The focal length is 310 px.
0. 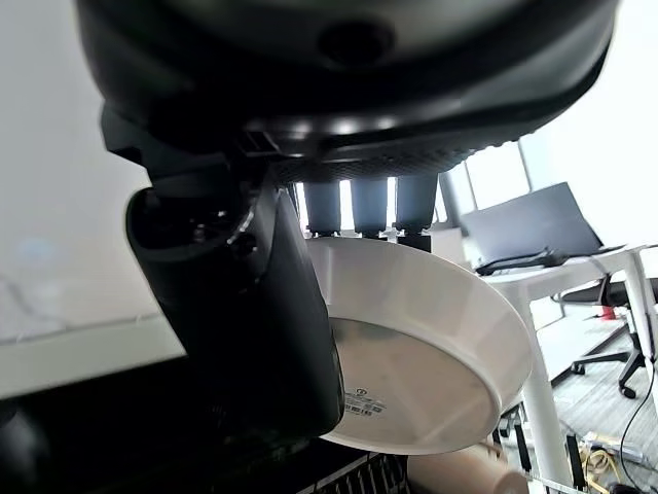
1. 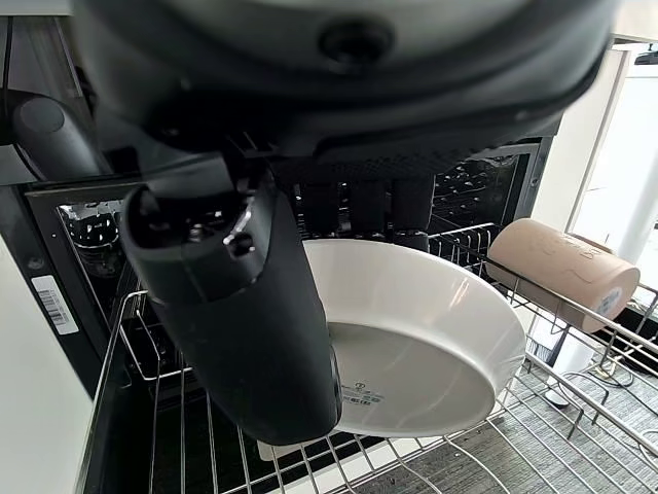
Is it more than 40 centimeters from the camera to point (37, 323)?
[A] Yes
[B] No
B
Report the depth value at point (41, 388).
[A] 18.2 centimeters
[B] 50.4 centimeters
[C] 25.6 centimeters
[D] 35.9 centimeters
C
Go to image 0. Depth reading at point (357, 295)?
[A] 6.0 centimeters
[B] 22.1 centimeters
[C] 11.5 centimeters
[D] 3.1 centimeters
C
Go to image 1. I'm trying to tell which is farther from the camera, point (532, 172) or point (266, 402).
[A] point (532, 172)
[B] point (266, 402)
A
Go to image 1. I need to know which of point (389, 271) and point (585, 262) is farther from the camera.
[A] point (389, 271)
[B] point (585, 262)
B
